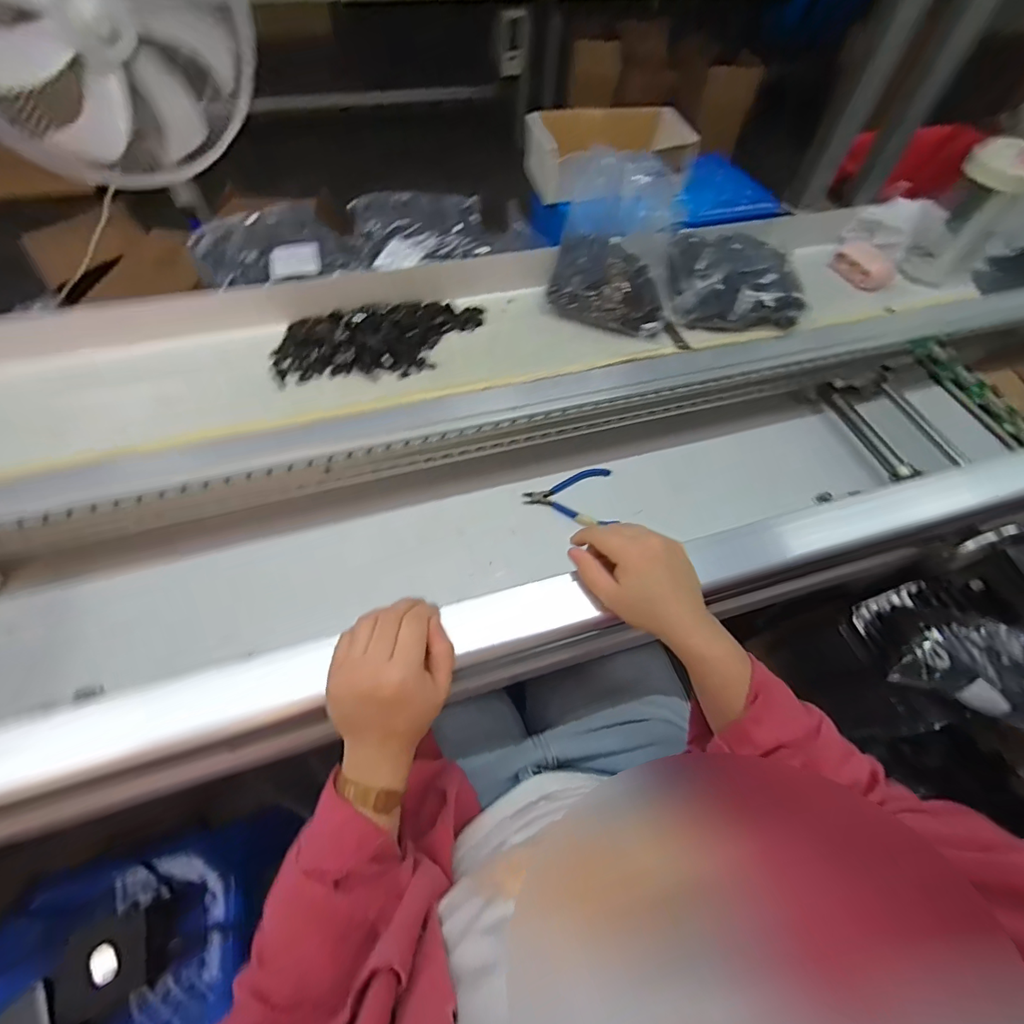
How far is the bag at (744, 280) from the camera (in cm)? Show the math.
Opposite edges: (666, 282), (800, 283)
True span ≈ 16.3 cm
Span in the image = √((800 − 666)² + (283 − 282)²) = 134 px
Focal length ≈ 460 px
Depth = focal length × true span ÷ span in the image = 460 × 16.3 ÷ 134 = 56.0 cm
